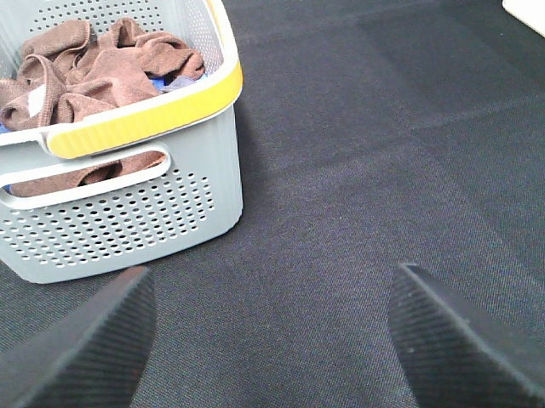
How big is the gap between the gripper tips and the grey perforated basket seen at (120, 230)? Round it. 11 in
